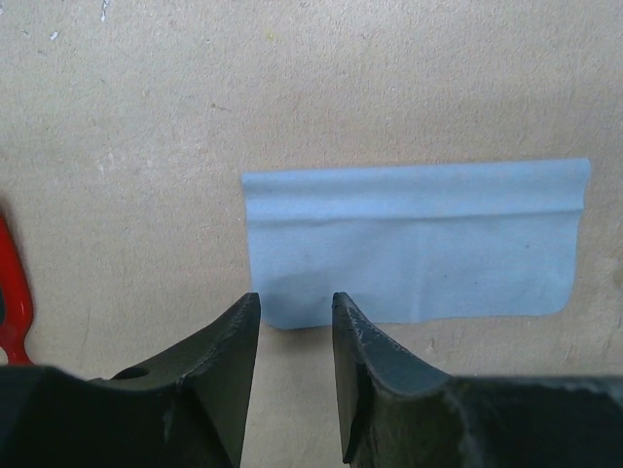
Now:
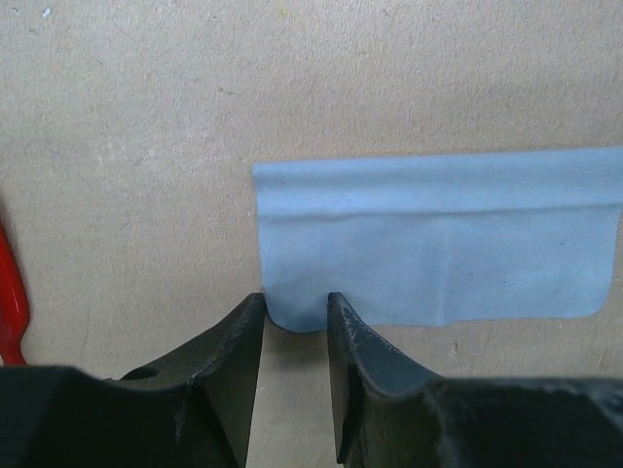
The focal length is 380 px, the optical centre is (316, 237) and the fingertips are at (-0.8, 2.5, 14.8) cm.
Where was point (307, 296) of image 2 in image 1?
[293, 296]
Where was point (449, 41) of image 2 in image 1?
[421, 62]
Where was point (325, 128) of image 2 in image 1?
[309, 140]
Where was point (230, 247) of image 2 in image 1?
[221, 250]
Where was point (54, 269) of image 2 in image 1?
[58, 271]
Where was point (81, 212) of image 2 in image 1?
[83, 217]
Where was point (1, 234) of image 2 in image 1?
[8, 238]
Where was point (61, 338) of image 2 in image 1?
[63, 336]
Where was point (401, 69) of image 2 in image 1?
[378, 87]
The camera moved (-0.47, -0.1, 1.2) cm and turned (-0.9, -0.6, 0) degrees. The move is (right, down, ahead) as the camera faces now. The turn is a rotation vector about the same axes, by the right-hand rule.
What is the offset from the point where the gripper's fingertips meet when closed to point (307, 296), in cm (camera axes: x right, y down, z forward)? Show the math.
In image 1: (293, 296)
Lens distortion: small
Corrected for the turn = (293, 296) rotated by (0.9, 0.6, 0) degrees = (297, 290)
Parallax in x = 297 - 307 = -10 px
Pixels from centre = 297 - 316 = -19 px
Depth = (focal length * move right - pixels from centre * move ahead) / parallax = (380 * (-0.47) - (-19) * 1.2) / (-10) = (-178.6 - (-22.8)) / (-10) = -155.8 / (-10) = 15.6 cm
Right of the camera = (x - centre x) * depth / focal length = (307 - 316) * 15.6 / 380 = -0.4 cm
Down from the camera = (y - centre y) * depth / focal length = (296 - 237) * 15.6 / 380 = 2.4 cm
Offset = (right, down, depth) - fingertips = (-0.4, 2.4, 15.6) - (-0.8, 2.5, 14.8) = (0.4, -0.1, 0.8) cm
Between the fingers? maybe
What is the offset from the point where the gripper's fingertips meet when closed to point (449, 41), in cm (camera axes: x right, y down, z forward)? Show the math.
In image 1: (421, 62)
Lens distortion: small
Corrected for the turn = (421, 62) rotated by (0.9, 0.6, 0) degrees = (426, 54)
Parallax in x = 426 - 449 = -23 px
Pixels from centre = 426 - 316 = 110 px
Depth = (focal length * move right - pixels from centre * move ahead) / parallax = (380 * (-0.47) - 110 * 1.2) / (-23) = (-178.6 - 132) / (-23) = -310.6 / (-23) = 13.5 cm
Right of the camera = (x - centre x) * depth / focal length = (449 - 316) * 13.5 / 380 = 4.7 cm
Down from the camera = (y - centre y) * depth / focal length = (41 - 237) * 13.5 / 380 = -7.0 cm
Offset = (right, down, depth) - fingertips = (4.7, -7.0, 13.5) - (-0.8, 2.5, 14.8) = (5.5, -9.5, -1.3) cm
Between the fingers? no
